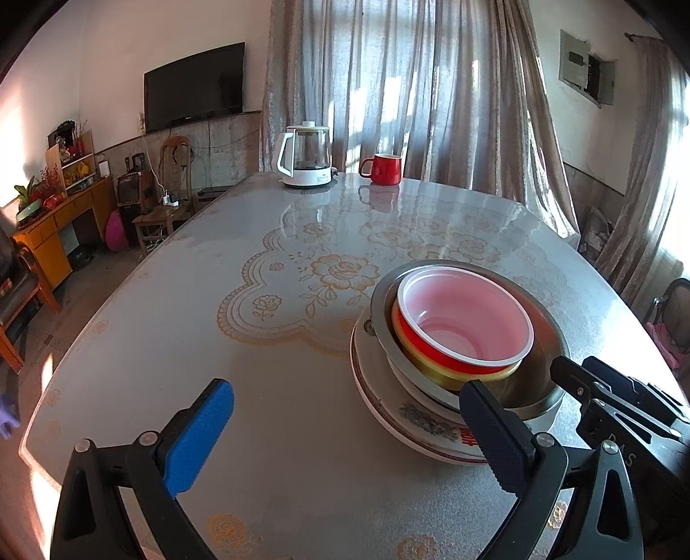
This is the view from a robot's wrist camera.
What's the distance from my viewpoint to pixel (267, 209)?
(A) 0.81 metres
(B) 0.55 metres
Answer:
B
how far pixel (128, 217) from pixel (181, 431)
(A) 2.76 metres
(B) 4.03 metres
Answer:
A
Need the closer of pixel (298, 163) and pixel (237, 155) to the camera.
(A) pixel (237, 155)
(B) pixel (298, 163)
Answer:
B
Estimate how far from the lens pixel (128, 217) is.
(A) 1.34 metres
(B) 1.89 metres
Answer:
B
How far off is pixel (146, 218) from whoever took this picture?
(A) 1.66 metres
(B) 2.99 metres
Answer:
A
